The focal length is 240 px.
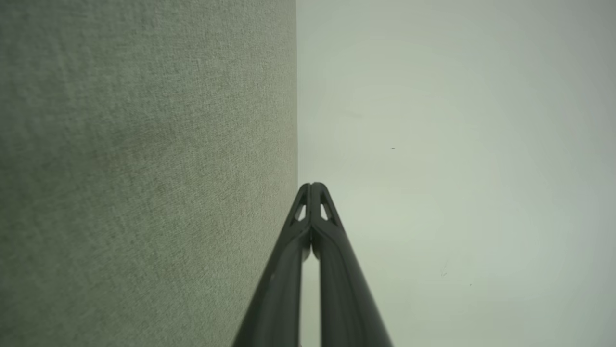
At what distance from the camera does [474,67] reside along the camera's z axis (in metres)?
0.393

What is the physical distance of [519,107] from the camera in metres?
0.388

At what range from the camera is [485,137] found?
40.4 centimetres

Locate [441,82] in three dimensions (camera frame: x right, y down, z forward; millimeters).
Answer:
(243, -151, 412)

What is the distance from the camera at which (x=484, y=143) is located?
0.406 meters

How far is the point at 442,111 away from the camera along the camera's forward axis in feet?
1.390

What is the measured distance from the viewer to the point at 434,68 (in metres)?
0.408

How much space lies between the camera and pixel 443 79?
41.1 centimetres

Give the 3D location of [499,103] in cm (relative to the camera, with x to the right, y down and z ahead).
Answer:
(33.8, -11.0, 39.5)

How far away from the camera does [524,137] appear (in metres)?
0.398

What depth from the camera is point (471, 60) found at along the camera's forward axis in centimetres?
39.1
